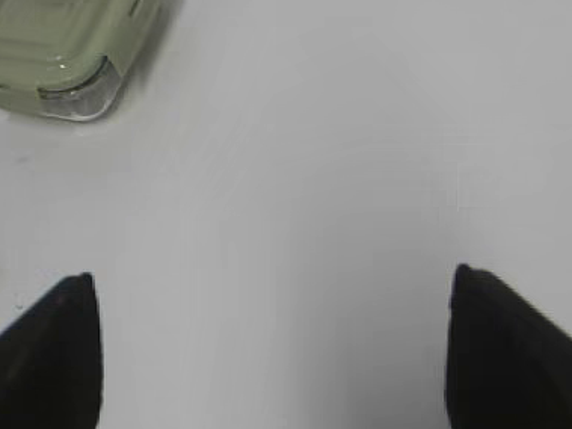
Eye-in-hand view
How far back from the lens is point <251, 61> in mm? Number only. 460
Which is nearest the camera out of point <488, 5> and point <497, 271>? point <497, 271>
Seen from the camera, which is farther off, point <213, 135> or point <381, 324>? point <213, 135>
